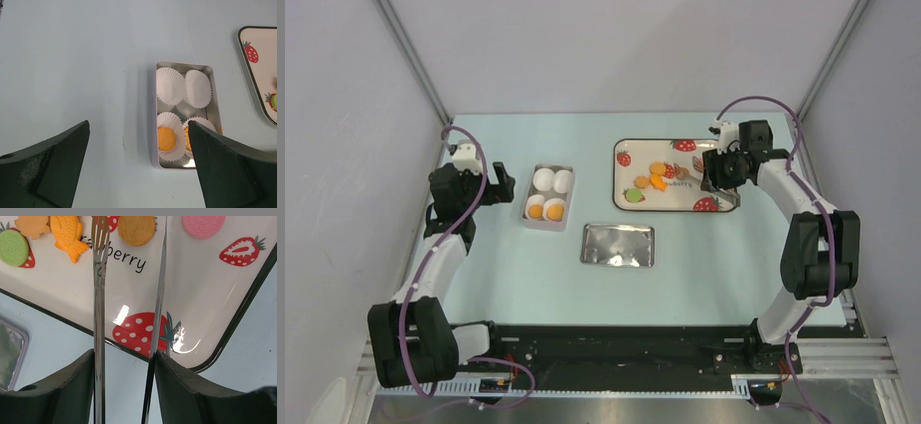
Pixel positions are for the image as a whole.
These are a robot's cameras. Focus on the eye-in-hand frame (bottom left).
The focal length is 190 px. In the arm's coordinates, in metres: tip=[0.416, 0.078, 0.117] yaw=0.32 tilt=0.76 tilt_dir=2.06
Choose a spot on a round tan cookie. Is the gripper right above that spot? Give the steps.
Round tan cookie: pixel (136, 229)
Spot straight below the gripper: (137, 334)
Error right in the picture ≈ 0.001 m
Error up in the picture ≈ 0.124 m
Picture right, in the arm's axes = (cos(yaw), sin(yaw)) = (cos(0.32), sin(0.32)) = (0.949, 0.315)
Picture up, in the arm's axes = (-sin(yaw), cos(yaw)) = (-0.315, 0.949)
Move = error right × picture right + error up × picture up = 0.001 × (0.949, 0.315) + 0.124 × (-0.315, 0.949) = (-0.038, 0.118) m
Target = tip + move = (0.416, 0.078) + (-0.038, 0.118) = (0.378, 0.196) m
Length of the move = √((-0.038)² + 0.118²) = 0.124 m
Lined up (within 0.02 m)? 0.124 ≥ 0.02, so no
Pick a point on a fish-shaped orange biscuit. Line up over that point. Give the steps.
Fish-shaped orange biscuit: pixel (67, 235)
Spot straight below the gripper: (137, 334)
Error right in the picture ≈ -0.080 m
Error up in the picture ≈ 0.119 m
Picture right, in the arm's axes = (cos(yaw), sin(yaw)) = (cos(0.32), sin(0.32)) = (0.949, 0.315)
Picture up, in the arm's axes = (-sin(yaw), cos(yaw)) = (-0.315, 0.949)
Move = error right × picture right + error up × picture up = -0.080 × (0.949, 0.315) + 0.119 × (-0.315, 0.949) = (-0.113, 0.088) m
Target = tip + move = (0.416, 0.078) + (-0.113, 0.088) = (0.303, 0.166) m
Length of the move = √((-0.113)² + 0.088²) = 0.143 m
Lined up before the move (within 0.02 m)? 0.143 ≥ 0.02, so no
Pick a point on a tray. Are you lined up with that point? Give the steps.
Tray: pixel (200, 302)
Spot straight below the gripper: (137, 334)
Error right in the picture ≈ 0.076 m
Error up in the picture ≈ 0.040 m
Picture right, in the arm's axes = (cos(yaw), sin(yaw)) = (cos(0.32), sin(0.32)) = (0.949, 0.315)
Picture up, in the arm's axes = (-sin(yaw), cos(yaw)) = (-0.315, 0.949)
Move = error right × picture right + error up × picture up = 0.076 × (0.949, 0.315) + 0.040 × (-0.315, 0.949) = (0.060, 0.062) m
Target = tip + move = (0.416, 0.078) + (0.060, 0.062) = (0.476, 0.140) m
Length of the move = √(0.060² + 0.062²) = 0.086 m
Lined up (within 0.02 m)? 0.086 ≥ 0.02, so no
